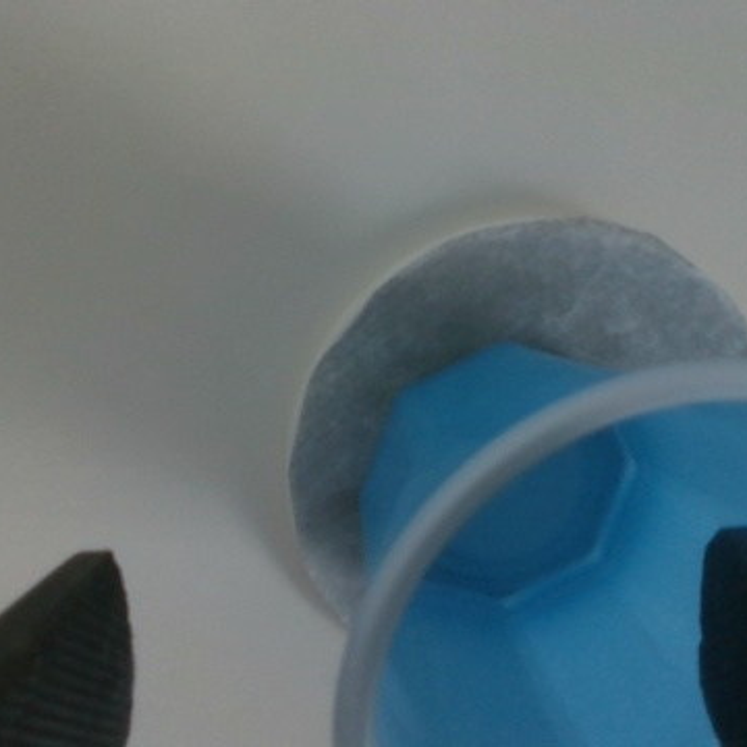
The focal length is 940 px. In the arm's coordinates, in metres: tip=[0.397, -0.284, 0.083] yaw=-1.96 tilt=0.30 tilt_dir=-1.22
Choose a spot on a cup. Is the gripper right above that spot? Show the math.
Cup: pixel (517, 478)
Where the gripper would land: (356, 511)
Error right in the image ≈ 0.029 m
Error up in the image ≈ 0.004 m
Image right, in the arm's axes = (cos(yaw), sin(yaw)) = (cos(-1.96), sin(-1.96)) = (-0.379, -0.925)
Image up, in the arm's axes = (-sin(yaw), cos(yaw)) = (0.925, -0.379)
Move = error right · image right + error up · image up = 0.029 · (-0.379, -0.925) + 0.004 · (0.925, -0.379) = (-0.007, -0.028) m
New position = tip + move = (0.397, -0.284) + (-0.007, -0.028) = (0.390, -0.312) m
Length of the move = √((-0.007)² + (-0.028)²) = 0.029 m
Lined up (within 0.02 m)? 0.029 ≥ 0.02, so no
